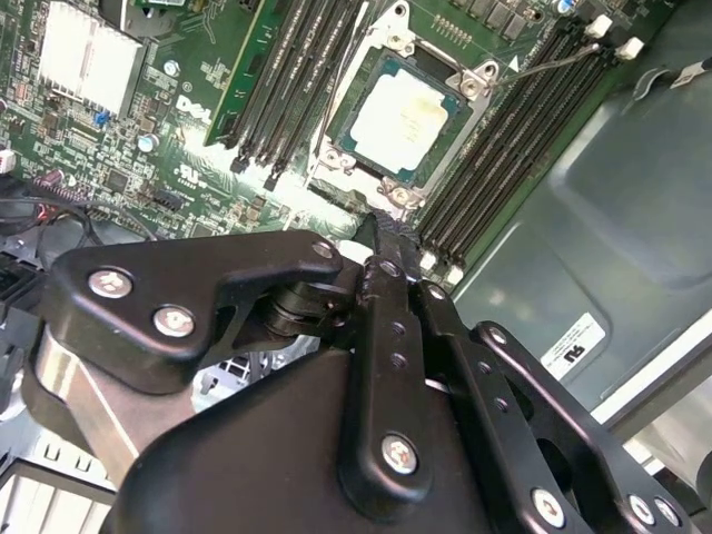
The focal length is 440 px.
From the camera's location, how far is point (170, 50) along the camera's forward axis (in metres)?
0.232

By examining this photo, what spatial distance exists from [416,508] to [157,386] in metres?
0.042

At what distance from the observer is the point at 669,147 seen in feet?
0.611

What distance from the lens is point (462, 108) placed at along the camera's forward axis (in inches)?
9.46

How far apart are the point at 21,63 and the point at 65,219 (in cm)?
9.8

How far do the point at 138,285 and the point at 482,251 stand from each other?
242mm

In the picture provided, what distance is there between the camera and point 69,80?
0.233 meters

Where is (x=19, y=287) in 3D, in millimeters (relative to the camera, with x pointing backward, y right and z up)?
(-233, -179, -12)

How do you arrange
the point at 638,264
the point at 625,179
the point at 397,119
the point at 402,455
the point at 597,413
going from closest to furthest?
the point at 402,455
the point at 597,413
the point at 638,264
the point at 625,179
the point at 397,119

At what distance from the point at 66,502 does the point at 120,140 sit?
0.406 m

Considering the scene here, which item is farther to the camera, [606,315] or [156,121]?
[156,121]

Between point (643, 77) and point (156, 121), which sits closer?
point (643, 77)

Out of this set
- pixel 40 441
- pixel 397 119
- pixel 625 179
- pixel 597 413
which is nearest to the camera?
pixel 597 413

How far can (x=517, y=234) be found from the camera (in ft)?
0.853

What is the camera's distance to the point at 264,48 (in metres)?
0.218

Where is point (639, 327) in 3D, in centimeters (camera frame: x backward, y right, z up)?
(-15.6, 10.2, -2.2)

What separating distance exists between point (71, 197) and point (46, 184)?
15 mm

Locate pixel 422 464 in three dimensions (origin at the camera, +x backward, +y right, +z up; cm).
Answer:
(-6.3, 1.0, -2.8)

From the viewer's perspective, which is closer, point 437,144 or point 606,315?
point 606,315

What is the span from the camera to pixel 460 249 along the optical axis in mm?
278

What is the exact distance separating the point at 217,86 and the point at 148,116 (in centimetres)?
4.5

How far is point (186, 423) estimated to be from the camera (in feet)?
0.199

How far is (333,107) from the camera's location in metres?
0.242
